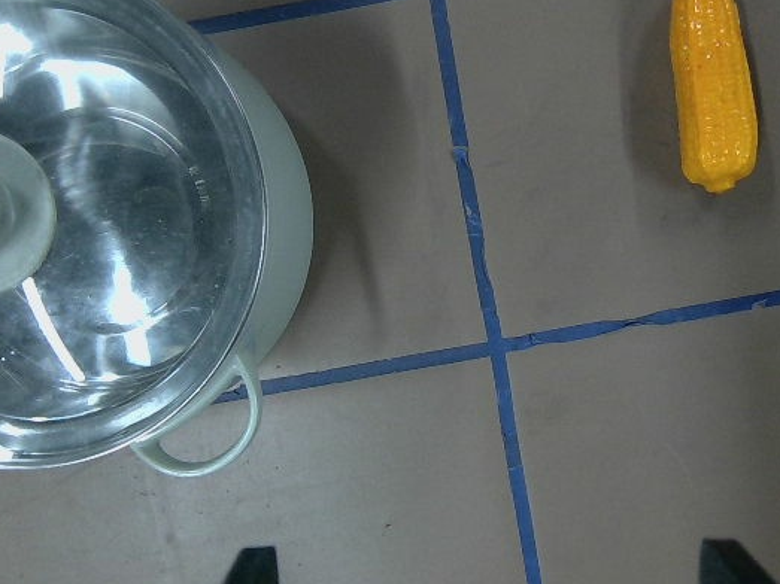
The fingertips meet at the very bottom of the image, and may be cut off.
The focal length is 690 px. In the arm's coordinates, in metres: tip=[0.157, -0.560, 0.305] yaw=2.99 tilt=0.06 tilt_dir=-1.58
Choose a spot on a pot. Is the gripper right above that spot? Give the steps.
Pot: at (100, 207)
Spot straight below the gripper: (456, 381)
Gap right in the image ≈ -0.212 m
Gap up in the image ≈ 0.114 m
Image right, in the arm's axes = (cos(yaw), sin(yaw)) = (cos(2.99), sin(2.99)) = (-0.989, 0.151)
Image up, in the arm's axes = (-sin(yaw), cos(yaw)) = (-0.151, -0.989)
Move = gap right · image right + gap up · image up = -0.212 · (-0.989, 0.151) + 0.114 · (-0.151, -0.989) = (0.192, -0.145) m
Goal = tip + move = (0.157, -0.560) + (0.192, -0.145) = (0.349, -0.705) m
Distance to move = √(0.192² + (-0.145)²) = 0.241 m
Lined up (within 0.02 m)? 0.241 ≥ 0.02, so no
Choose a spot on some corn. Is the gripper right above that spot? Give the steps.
Corn: at (712, 79)
Spot straight below the gripper: (456, 381)
Gap right in the image ≈ 0.152 m
Gap up in the image ≈ 0.183 m
Image right, in the arm's axes = (cos(yaw), sin(yaw)) = (cos(2.99), sin(2.99)) = (-0.989, 0.151)
Image up, in the arm's axes = (-sin(yaw), cos(yaw)) = (-0.151, -0.989)
Move = gap right · image right + gap up · image up = 0.152 · (-0.989, 0.151) + 0.183 · (-0.151, -0.989) = (-0.178, -0.158) m
Goal = tip + move = (0.157, -0.560) + (-0.178, -0.158) = (-0.021, -0.718) m
Distance to move = √((-0.178)² + (-0.158)²) = 0.238 m
Lined up (within 0.02 m)? 0.238 ≥ 0.02, so no
